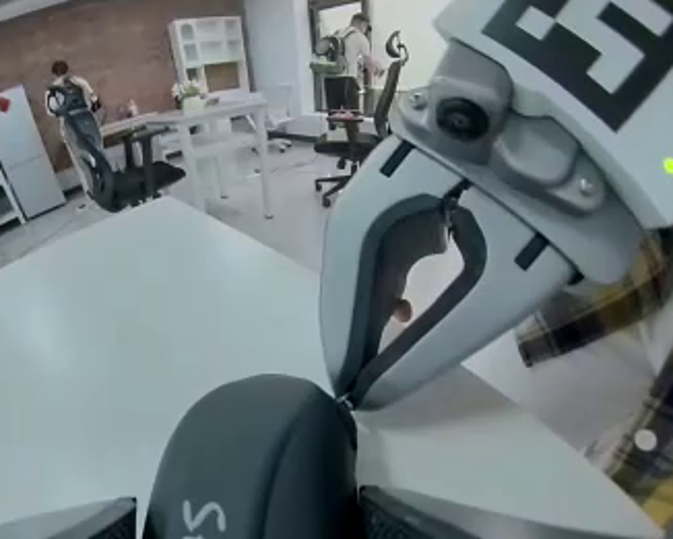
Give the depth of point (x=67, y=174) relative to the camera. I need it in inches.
About 126.5 in.
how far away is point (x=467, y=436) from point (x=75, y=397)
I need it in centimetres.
About 23.8 cm.
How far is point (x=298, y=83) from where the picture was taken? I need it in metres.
About 4.335 m.
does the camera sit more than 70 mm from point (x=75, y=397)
Yep.
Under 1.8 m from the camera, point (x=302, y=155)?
Nope.
